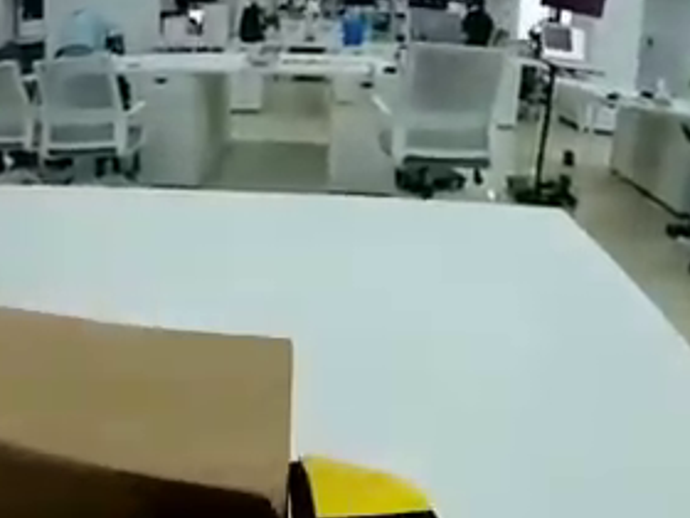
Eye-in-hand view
**Depth estimate for the surface at (x=469, y=220), please. Give it in metres.**
~0.848 meters

**Tell me which of the surface at (x=25, y=117) and the surface at (x=341, y=210) is more distant from the lens.**
the surface at (x=25, y=117)

**Based on this photo, what's the distance between the surface at (x=469, y=220) and the surface at (x=341, y=210) (metres)?**
~0.214 meters

